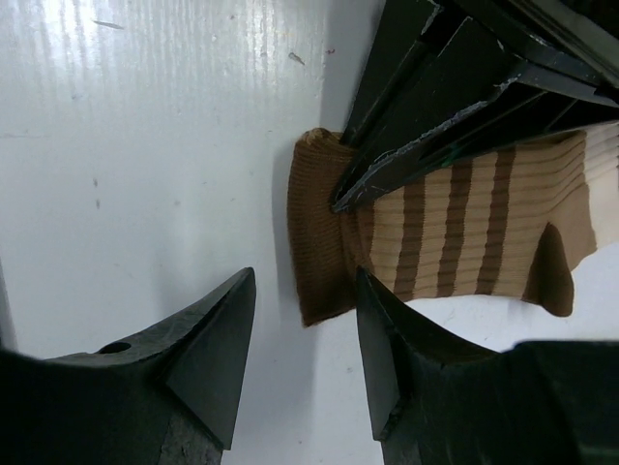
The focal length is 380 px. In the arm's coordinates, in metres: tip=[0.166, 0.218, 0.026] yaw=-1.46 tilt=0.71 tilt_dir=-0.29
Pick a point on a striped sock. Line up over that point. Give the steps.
Striped sock: pixel (464, 232)
Spot straight below the gripper: (295, 267)
Offset right in the image ~ 0.086 m
Offset up in the image ~ 0.008 m
Image right, in the arm's axes = (cos(yaw), sin(yaw)) = (cos(-1.46), sin(-1.46)) = (0.111, -0.994)
Image up, in the arm's axes = (-sin(yaw), cos(yaw)) = (0.994, 0.111)
Move = offset right * image right + offset up * image up = 0.086 * (0.111, -0.994) + 0.008 * (0.994, 0.111) = (0.017, -0.085) m
Goal = tip + move = (0.166, 0.218) + (0.017, -0.085) = (0.183, 0.133) m
Length of the move = sqrt(0.017**2 + (-0.085)**2) = 0.087 m
Already lined up (within 0.02 m)? 0.087 >= 0.02, so no
